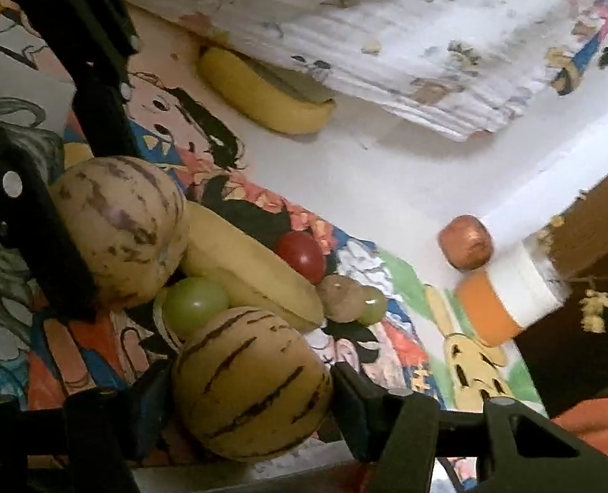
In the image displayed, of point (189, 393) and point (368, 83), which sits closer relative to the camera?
point (189, 393)

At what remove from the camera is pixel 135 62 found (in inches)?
11.53

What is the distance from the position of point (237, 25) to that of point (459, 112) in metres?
0.227

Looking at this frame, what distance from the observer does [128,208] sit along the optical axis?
13.0cm

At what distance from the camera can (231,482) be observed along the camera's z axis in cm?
14.1

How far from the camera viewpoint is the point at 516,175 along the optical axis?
55.3 cm

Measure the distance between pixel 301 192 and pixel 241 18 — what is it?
5.62 inches

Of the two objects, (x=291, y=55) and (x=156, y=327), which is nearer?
(x=156, y=327)

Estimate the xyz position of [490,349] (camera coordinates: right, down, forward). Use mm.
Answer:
(202, 107, 464)

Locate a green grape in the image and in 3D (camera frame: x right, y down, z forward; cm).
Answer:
[195,302], at (-4.3, 2.2, 17.9)

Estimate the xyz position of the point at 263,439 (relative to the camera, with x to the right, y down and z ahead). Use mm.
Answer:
(-11, 54, 123)

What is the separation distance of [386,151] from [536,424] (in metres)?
0.432

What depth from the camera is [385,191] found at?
1.675ft

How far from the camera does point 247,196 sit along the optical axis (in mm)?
287

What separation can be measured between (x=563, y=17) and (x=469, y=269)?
1.018ft

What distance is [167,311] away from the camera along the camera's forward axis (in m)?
0.179

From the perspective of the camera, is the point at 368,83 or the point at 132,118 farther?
the point at 368,83

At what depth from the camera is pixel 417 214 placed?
21.52 inches
